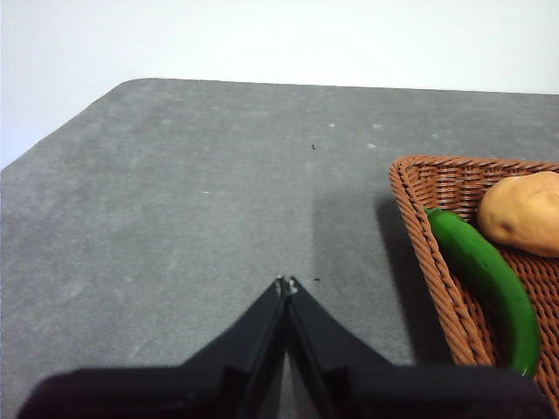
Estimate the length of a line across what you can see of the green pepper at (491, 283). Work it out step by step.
Physical size ~ 2.9 cm
Edge pixels: (474, 294), (513, 271)
Apparent size = sqrt((513 - 474)**2 + (294 - 271)**2) = 45 px
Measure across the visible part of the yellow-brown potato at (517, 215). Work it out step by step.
Physical size ~ 5.5 cm
Edge pixels: (517, 176), (517, 247)
Apparent size = 247 - 176 = 71 px
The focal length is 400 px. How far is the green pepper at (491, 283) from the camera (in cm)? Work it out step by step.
Depth = focal length * physical size / apparent size = 400 * 2.9 / 45 = 25.8 cm
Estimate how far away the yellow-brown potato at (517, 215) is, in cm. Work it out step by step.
Depth = focal length * physical size / apparent size = 400 * 5.5 / 71 = 31.0 cm
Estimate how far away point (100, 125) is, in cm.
55.0
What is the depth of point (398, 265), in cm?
32.6
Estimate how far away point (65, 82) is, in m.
0.740
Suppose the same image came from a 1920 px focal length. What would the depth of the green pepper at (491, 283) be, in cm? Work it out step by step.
Depth = focal length * physical size / apparent size = 1920 * 2.9 / 45 = 123.7 cm
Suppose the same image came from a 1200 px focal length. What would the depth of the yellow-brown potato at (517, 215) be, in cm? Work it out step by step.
Depth = focal length * physical size / apparent size = 1200 * 5.5 / 71 = 93.0 cm
